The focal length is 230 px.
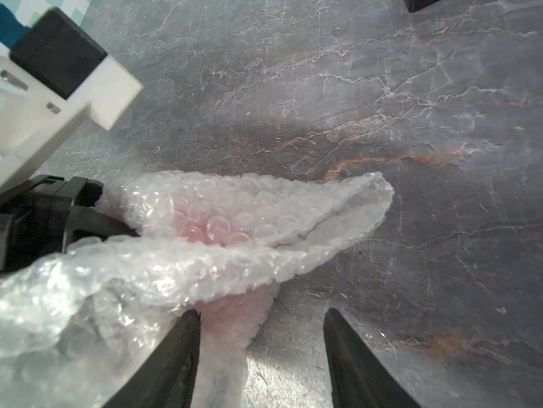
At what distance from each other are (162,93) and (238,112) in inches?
5.11

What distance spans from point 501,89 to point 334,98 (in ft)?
0.327

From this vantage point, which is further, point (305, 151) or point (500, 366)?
point (305, 151)

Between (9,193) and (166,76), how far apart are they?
0.780ft

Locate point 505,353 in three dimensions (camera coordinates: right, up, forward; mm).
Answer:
(116, -69, 120)

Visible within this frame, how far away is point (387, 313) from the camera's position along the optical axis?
0.466ft

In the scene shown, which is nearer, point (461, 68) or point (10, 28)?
point (10, 28)

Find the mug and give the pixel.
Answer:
(209,226)

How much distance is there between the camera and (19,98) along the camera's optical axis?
0.104m

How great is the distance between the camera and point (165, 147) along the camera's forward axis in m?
0.257

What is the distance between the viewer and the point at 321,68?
0.196 meters

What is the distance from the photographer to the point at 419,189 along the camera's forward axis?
14.9 centimetres

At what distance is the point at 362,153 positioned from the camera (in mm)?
167

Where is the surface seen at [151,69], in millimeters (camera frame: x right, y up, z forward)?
(-165, 172, 303)

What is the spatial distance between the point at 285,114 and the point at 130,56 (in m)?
0.299

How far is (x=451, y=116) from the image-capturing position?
0.150 meters

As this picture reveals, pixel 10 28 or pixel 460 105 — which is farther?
pixel 460 105

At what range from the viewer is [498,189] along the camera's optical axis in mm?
134
